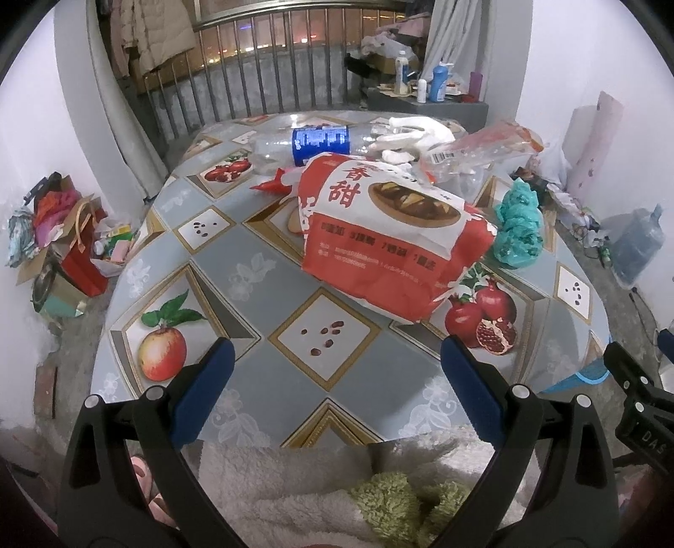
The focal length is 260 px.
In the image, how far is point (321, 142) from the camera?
1.049 ft

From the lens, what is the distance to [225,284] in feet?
0.79

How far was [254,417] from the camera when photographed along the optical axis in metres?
0.16

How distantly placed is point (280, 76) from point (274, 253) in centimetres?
231.9

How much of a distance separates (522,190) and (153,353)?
1.402 ft

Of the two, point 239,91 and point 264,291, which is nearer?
point 264,291

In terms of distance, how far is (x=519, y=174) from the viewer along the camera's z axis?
112.0 cm

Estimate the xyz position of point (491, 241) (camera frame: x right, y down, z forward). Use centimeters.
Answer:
(11.3, -1.9, 16.6)

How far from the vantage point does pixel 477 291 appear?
22.6 centimetres

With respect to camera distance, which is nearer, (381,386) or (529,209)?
(381,386)

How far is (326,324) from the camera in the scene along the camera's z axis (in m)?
0.21

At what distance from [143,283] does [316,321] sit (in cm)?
21.1

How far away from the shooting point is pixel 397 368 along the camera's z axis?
18.6cm

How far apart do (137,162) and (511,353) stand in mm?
1680

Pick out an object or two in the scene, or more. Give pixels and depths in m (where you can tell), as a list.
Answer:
- fruit-patterned table [270,295]: 0.234 m
- crumpled teal bag [516,228]: 0.238 m
- big red-and-white snack bag [392,236]: 0.183 m
- clear plastic bag [480,148]
- metal railing [253,93]: 1.853 m
- blue label [320,141]: 0.319 m

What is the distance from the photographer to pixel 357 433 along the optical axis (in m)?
0.16

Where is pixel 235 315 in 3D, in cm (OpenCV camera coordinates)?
(-9.4, 4.3, 22.0)

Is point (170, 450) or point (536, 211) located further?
point (536, 211)
